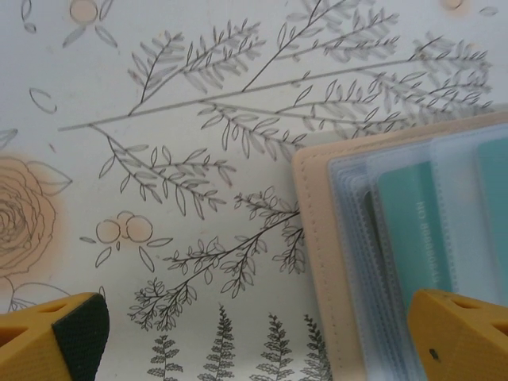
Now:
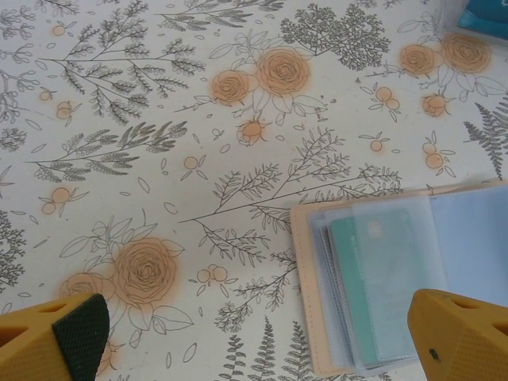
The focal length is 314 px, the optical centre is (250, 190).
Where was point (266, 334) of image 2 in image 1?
[220, 335]
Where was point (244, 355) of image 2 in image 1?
[181, 369]
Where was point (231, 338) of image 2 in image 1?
[158, 340]
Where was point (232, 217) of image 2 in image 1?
[165, 124]
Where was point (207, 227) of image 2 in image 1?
[116, 141]
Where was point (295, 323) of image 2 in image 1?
[273, 318]
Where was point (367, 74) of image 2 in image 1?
out of view
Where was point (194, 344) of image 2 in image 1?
hidden
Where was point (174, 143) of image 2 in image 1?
out of view
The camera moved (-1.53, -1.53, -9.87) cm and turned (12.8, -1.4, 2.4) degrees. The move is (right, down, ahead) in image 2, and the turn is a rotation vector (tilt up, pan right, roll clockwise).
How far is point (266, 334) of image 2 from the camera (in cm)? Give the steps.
Same point in image 1: (220, 335)
Lens distortion: small
With the camera's turn undone = (220, 335) rotated by (-12.8, 1.4, -2.4) degrees = (233, 432)
Disparity in y = 432 - 334 = 98 px
Pixels from centre = 432 - 190 = 242 px
Depth = (focal length * move down - pixels from centre * move ahead) / disparity = (314 * (-1.53) - 242 * (-9.87)) / 98 = (-480.42 - (-2388.54)) / 98 = 1908.12 / 98 = 19.5 cm
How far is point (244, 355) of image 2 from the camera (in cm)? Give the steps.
Same point in image 1: (181, 369)
Lens distortion: small
With the camera's turn undone = (181, 369) rotated by (-12.8, 1.4, -2.4) degrees = (188, 479)
Disparity in y = 479 - 355 = 124 px
Pixels from centre = 479 - 190 = 289 px
Depth = (focal length * move down - pixels from centre * move ahead) / disparity = (314 * (-1.53) - 289 * (-9.87)) / 124 = (-480.42 - (-2852.43)) / 124 = 2372.01 / 124 = 19.1 cm
